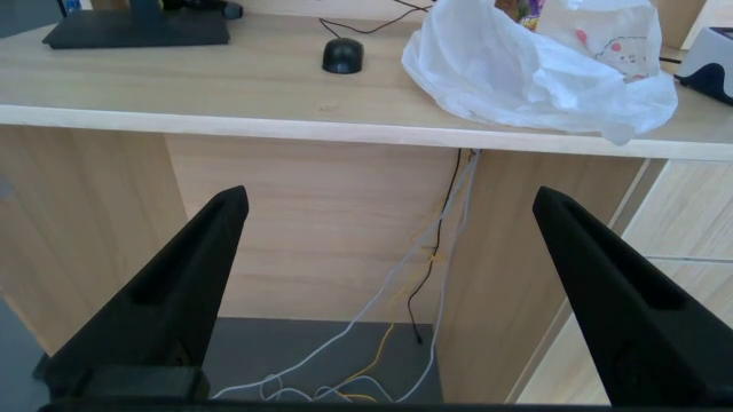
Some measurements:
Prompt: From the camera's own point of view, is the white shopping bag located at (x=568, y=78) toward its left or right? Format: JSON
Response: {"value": "right"}

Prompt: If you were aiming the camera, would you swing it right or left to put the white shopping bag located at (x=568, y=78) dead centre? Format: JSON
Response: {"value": "right"}

